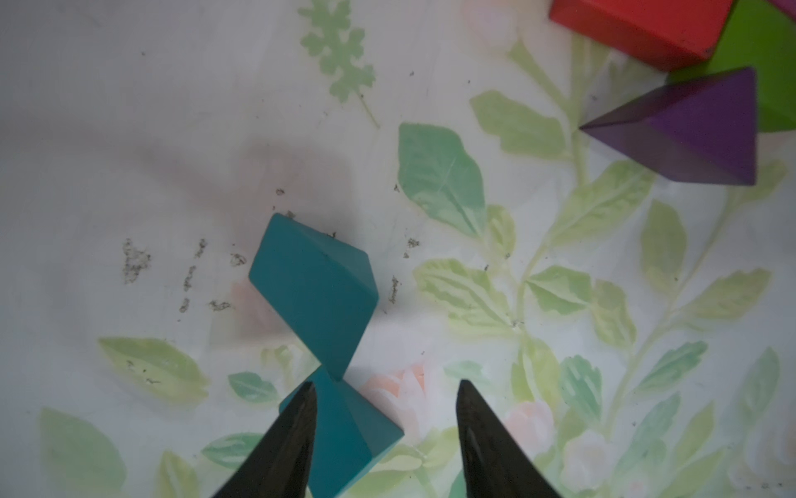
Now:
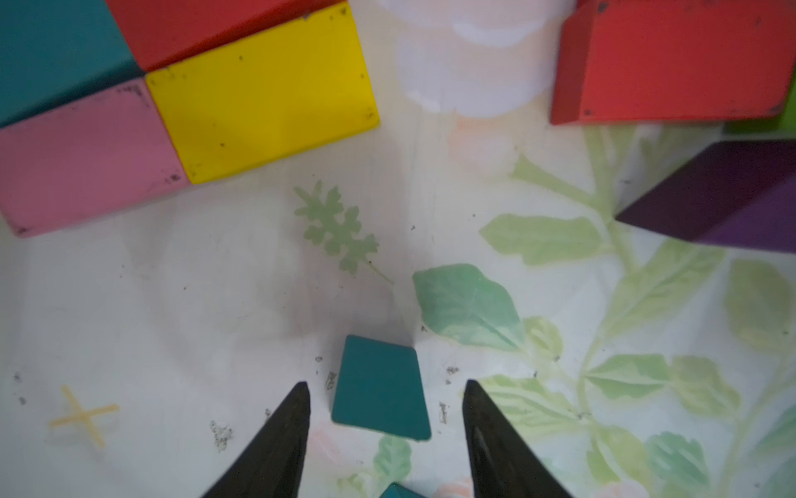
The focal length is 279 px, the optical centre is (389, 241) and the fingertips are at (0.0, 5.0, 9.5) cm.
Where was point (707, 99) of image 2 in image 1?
[669, 22]
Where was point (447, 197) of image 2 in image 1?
[449, 54]
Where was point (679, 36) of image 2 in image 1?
out of view
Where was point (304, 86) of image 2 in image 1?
out of view
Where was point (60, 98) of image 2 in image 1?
out of view
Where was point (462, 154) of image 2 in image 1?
[472, 15]
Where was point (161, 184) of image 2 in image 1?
out of view
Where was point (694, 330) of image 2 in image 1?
[616, 258]
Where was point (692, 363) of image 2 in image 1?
[609, 290]
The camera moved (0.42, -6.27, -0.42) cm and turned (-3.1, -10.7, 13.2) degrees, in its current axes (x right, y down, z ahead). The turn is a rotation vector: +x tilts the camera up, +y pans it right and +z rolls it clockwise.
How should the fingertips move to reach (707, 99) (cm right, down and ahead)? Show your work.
Match in image 1: (669, 22)
Lens distortion: small
With the camera's turn undone = (669, 22) rotated by (3.1, 10.7, -13.2) degrees = (737, -146)
Disparity in y = -146 − 99 = -245 px
Pixels from centre = -146 − 241 = -387 px
Depth = (focal length × move down − pixels from centre × move ahead) / disparity = (279 × (-6.27) − (-387) × (-0.42)) / (-245) = (-1749.33 − 162.54) / (-245) = -1911.87 / (-245) = 7.8 cm
Right of the camera ≈ 8.9 cm
Down from the camera ≈ -3.7 cm
Offset = (right, down, depth) − fingertips = (8.9, -3.7, 7.8) − (0.0, 5.0, 9.5) = (8.9, -8.7, -1.7) cm
Is that point where the fingertips would close? no
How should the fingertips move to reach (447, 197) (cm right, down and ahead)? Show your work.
Match in image 1: (449, 54)
Lens distortion: small
With the camera's turn undone = (449, 54) rotated by (3.1, 10.7, -13.2) degrees = (458, 6)
Disparity in y = 6 − 197 = -191 px
Pixels from centre = 6 − 241 = -235 px
Depth = (focal length × move down − pixels from centre × move ahead) / disparity = (279 × (-6.27) − (-235) × (-0.42)) / (-191) = (-1749.33 − 98.7) / (-191) = -1848.03 / (-191) = 9.7 cm
Right of the camera = (x − centre x) × depth / focal length = (447 − 389) × 9.7 / 279 = 2.0 cm
Down from the camera = (y − centre y) × depth / focal length = (197 − 241) × 9.7 / 279 = -1.5 cm
Offset = (right, down, depth) − fingertips = (2.0, -1.5, 9.7) − (0.0, 5.0, 9.5) = (2.0, -6.5, 0.2) cm
Is that point where the fingertips would close? no
